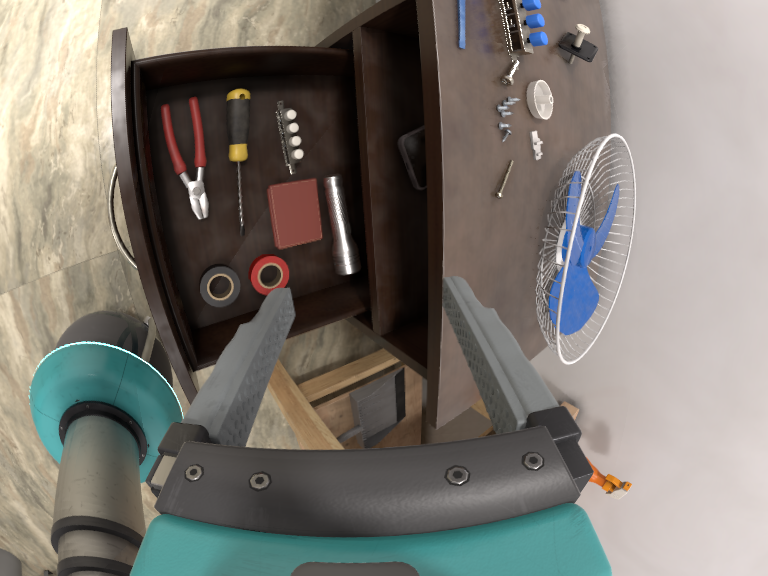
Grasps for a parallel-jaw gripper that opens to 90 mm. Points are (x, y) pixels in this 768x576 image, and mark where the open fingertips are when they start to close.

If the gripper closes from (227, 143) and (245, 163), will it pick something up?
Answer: No

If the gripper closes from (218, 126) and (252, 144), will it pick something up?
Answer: Yes

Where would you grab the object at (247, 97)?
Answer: [[217, 144], [256, 139]]

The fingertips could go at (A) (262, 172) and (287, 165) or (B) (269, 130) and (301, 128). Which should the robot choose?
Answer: B

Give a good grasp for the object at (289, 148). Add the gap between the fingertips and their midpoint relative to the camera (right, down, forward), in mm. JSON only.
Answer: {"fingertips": [[275, 139], [299, 134]], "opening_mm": 39, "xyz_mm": [-143, -225, 431]}

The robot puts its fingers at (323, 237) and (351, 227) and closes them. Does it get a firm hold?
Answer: Yes

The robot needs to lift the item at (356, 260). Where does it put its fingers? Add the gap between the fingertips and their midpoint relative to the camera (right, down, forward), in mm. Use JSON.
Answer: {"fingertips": [[322, 243], [355, 235]], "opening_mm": 62, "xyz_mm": [-75, -82, 535]}

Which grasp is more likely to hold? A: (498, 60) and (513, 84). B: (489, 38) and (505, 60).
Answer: A

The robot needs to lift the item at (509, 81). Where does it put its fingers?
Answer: [[502, 60], [516, 81]]

